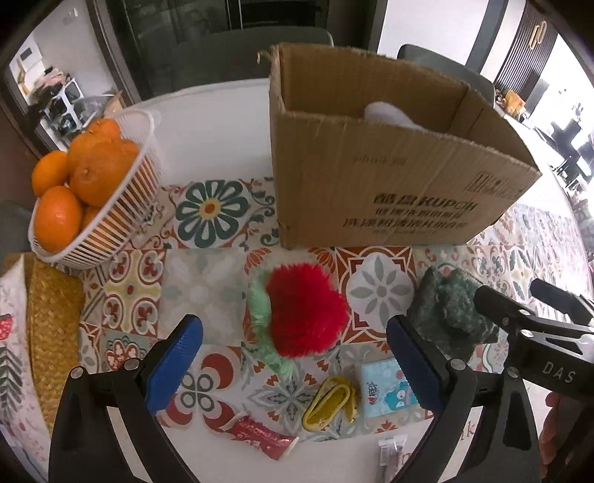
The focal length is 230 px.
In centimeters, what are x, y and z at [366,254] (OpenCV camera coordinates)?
(7.6, 0.2, 23.4)

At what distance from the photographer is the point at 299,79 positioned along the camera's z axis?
0.606 ft

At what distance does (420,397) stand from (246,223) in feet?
0.742

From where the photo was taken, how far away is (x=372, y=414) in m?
0.152

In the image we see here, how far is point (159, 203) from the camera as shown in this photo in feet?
0.846

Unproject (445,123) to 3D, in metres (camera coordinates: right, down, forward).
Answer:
(0.200, -0.171, 0.217)

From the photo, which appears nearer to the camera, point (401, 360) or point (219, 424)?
point (401, 360)

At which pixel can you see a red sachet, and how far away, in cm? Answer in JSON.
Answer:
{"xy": [260, 437], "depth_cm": 15.1}

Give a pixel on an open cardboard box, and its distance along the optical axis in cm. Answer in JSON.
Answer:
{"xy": [390, 186], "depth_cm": 13.6}

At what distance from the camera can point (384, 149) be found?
10.8 cm

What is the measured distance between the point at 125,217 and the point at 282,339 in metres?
0.219

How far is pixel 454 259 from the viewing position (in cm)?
23.5

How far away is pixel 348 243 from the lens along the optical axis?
22.3 centimetres

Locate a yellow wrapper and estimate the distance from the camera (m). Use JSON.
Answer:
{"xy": [332, 403], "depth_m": 0.162}

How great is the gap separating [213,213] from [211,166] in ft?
0.255

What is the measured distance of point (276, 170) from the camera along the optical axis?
0.128m

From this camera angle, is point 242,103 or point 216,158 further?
point 242,103

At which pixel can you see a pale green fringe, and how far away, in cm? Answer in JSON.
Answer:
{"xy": [260, 313], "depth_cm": 14.8}

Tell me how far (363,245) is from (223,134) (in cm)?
26.1

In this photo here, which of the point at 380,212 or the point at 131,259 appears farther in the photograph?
the point at 131,259

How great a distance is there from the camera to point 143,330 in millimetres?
199
